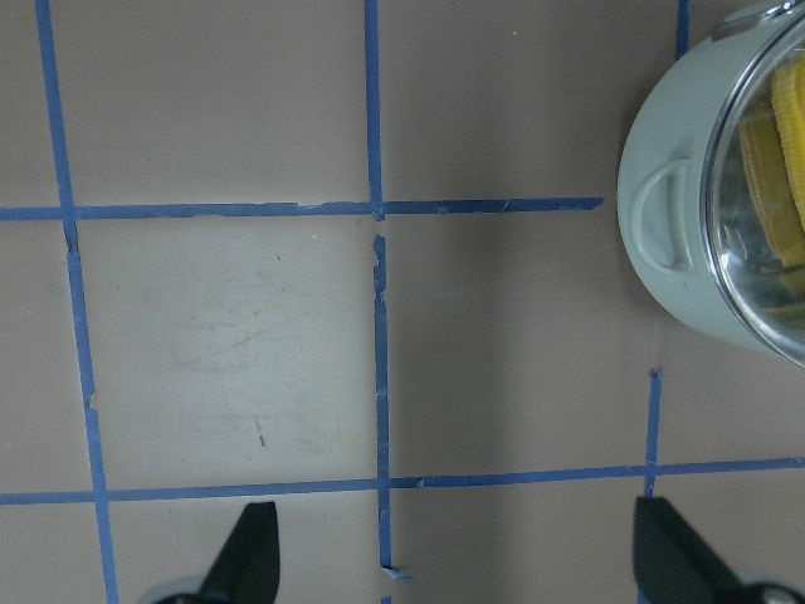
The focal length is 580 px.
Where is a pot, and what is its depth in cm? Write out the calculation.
Location: (666, 228)
Edge pixels: (711, 35), (711, 335)
Size in the image = 335 - 35 = 300 px
Physical size ~ 21.0 cm
Distance = focal length * physical size / size in the image = 580 * 21.0 / 300 = 40.6 cm
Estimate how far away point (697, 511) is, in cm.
53.6
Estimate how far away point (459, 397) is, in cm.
49.8
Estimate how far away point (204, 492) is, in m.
0.499
